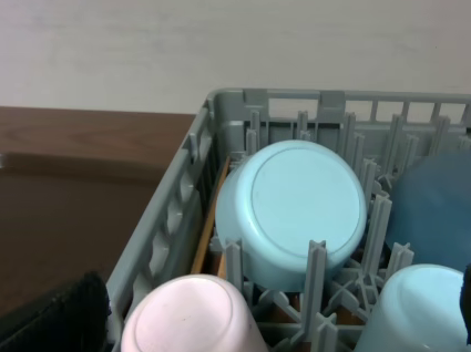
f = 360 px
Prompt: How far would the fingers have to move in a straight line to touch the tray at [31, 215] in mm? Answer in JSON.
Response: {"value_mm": 383}

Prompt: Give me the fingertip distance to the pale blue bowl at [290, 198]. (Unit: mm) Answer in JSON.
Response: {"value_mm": 158}

